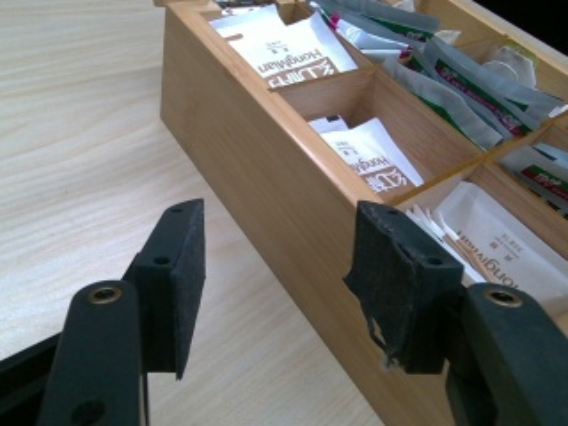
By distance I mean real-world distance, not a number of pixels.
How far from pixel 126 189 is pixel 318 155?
11.4 cm

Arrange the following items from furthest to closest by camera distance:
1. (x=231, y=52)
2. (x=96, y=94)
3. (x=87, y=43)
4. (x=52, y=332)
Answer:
1. (x=87, y=43)
2. (x=96, y=94)
3. (x=231, y=52)
4. (x=52, y=332)

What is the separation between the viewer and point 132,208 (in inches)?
7.73

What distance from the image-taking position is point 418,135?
19.9 centimetres

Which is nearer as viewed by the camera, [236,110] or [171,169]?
[236,110]

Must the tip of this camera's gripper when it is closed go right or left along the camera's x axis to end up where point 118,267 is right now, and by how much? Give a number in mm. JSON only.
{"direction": "left", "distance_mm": 77}

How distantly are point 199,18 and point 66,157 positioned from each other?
0.342 feet

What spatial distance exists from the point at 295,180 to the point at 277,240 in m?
0.038

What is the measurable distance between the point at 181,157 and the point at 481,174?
158 mm

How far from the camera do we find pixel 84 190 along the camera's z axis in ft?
0.639

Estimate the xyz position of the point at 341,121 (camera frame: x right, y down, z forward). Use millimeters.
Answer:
(30, -48, 208)

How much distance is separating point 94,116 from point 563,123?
0.928 ft

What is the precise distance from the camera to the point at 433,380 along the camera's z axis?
0.129 meters

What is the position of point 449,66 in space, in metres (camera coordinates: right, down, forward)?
(0.087, -0.077, 0.211)

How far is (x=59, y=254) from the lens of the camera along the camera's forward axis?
0.170 metres

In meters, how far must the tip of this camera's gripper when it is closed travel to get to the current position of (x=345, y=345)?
0.079

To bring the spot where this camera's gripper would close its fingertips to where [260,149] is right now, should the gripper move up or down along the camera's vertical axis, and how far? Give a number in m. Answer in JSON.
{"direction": "up", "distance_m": 0.035}

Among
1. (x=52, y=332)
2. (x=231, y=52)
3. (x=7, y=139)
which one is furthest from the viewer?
(x=7, y=139)

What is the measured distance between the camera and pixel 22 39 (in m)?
0.256

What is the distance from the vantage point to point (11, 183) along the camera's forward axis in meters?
0.185

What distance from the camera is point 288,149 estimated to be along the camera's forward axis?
0.154 metres

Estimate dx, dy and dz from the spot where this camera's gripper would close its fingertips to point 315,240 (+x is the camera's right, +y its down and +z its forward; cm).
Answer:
(1.3, 0.4, 4.6)

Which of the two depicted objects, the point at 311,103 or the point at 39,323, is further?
the point at 311,103

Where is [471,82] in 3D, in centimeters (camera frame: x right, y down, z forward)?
(9.6, -6.7, 20.7)

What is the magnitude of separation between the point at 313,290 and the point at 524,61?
207 mm

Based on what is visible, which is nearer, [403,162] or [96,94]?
[403,162]

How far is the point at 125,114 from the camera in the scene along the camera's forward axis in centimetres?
23.8
